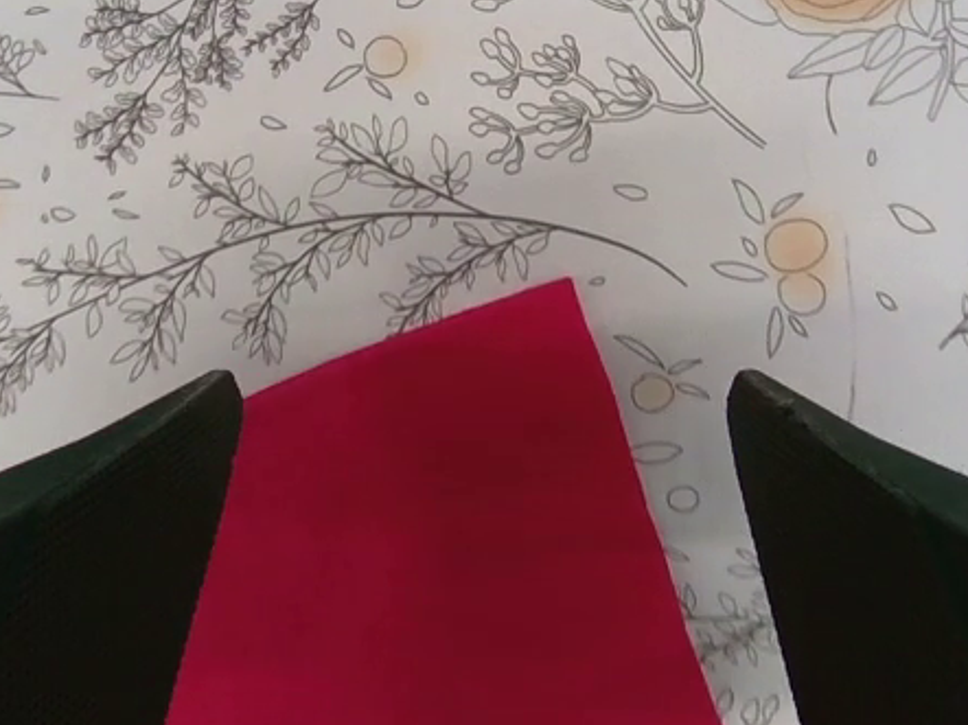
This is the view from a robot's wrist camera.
how far sideways is the red cloth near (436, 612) from the tool tip
(in inches) -> That's 0.4 inches left.
From this vantage point, how far off is the red cloth? (in inches) -> I'd estimate 7.1 inches.
